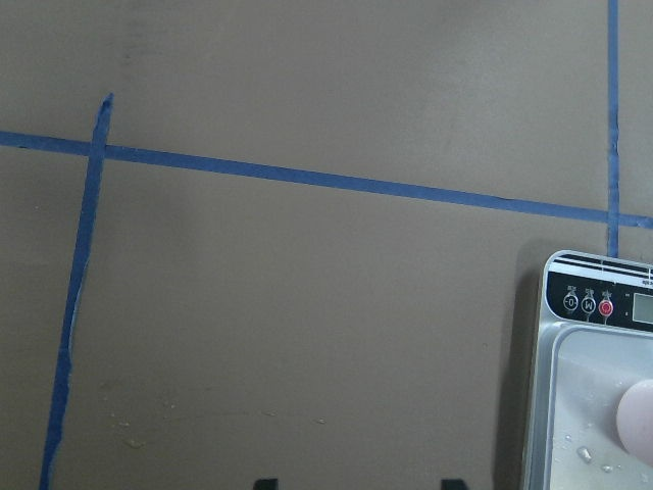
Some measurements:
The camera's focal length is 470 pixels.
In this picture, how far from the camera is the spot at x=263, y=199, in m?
0.346 m
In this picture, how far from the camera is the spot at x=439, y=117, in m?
0.374 m
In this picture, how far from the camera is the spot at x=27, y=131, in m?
0.325 m
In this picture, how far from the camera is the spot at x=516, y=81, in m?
0.388 m
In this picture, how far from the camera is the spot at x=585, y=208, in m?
0.386 m
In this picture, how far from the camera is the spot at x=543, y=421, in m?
0.331 m
